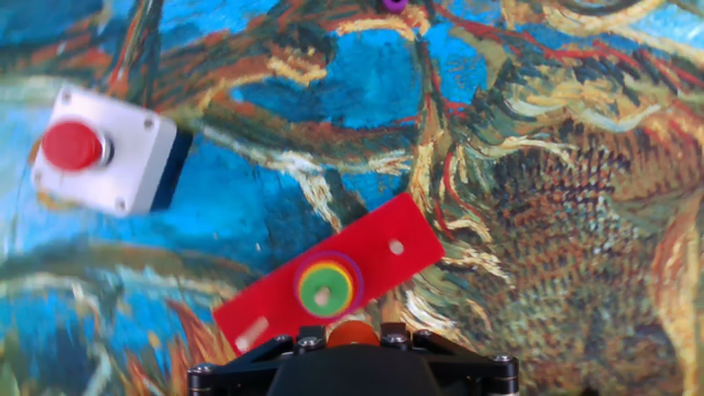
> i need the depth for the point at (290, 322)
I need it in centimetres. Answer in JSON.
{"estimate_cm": 37.7}
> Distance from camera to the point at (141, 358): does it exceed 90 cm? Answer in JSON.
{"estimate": false}
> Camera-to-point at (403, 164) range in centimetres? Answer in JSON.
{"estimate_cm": 38.3}
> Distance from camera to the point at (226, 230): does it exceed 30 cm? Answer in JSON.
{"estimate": true}
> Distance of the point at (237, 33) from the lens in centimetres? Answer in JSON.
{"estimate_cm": 38.4}
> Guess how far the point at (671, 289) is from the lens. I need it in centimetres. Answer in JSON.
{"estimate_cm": 38.1}
